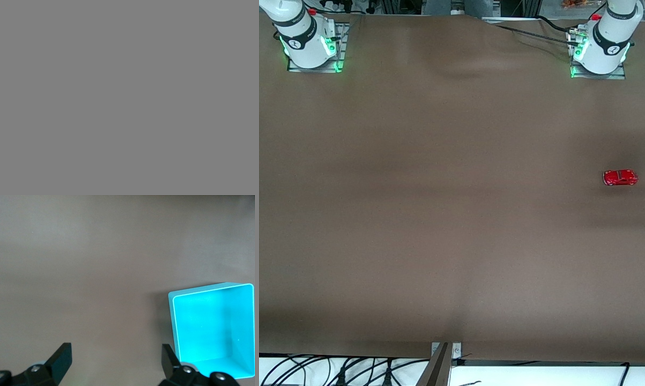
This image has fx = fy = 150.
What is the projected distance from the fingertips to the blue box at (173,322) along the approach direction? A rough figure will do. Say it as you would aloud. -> Thirty-four centimetres.
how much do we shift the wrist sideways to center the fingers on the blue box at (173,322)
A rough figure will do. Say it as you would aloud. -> Sixteen centimetres to the right.
